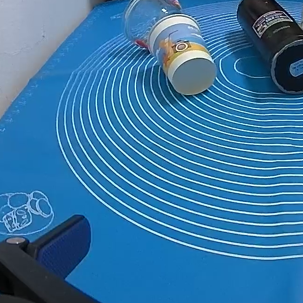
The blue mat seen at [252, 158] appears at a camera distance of 11.8in.
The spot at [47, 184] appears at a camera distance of 12.7in.
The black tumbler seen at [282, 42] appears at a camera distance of 13.1in.
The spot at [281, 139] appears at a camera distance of 12.3in.
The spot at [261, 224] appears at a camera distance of 9.7in.
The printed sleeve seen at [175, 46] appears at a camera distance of 14.7in.
